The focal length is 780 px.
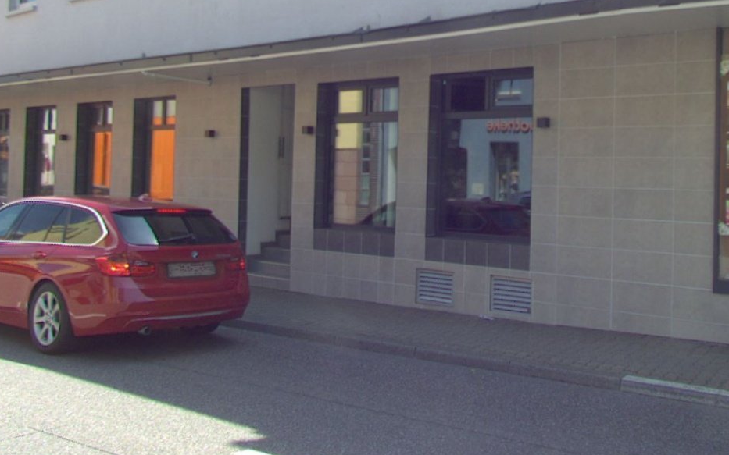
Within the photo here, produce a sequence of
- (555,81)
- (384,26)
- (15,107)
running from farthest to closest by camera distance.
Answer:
(15,107), (384,26), (555,81)

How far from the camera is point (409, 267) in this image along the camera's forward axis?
9.37 metres

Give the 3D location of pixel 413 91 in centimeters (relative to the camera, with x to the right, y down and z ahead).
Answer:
(60, -160, 932)

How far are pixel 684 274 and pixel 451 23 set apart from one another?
126 inches

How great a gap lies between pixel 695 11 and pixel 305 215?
5.58m

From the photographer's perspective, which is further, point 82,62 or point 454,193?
point 82,62

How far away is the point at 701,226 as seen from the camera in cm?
716

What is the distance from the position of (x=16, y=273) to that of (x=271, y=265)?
238 cm

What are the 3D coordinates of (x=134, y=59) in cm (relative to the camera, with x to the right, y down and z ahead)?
(-317, -226, 1085)

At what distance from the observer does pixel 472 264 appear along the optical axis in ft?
28.9

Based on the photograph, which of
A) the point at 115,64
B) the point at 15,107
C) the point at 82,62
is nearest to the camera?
the point at 115,64

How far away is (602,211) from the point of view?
7773mm

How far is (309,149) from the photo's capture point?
1052 centimetres

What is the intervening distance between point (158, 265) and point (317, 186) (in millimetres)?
4096

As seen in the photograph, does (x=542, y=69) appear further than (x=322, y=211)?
No

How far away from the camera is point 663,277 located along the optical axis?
7.35m

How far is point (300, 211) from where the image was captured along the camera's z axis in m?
10.6

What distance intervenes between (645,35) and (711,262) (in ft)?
7.33

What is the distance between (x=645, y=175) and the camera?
7.45 meters

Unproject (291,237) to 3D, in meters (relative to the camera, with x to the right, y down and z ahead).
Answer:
(-1.10, 0.14, 12.05)

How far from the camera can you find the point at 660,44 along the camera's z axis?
732 centimetres

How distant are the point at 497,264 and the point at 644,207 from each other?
176 centimetres
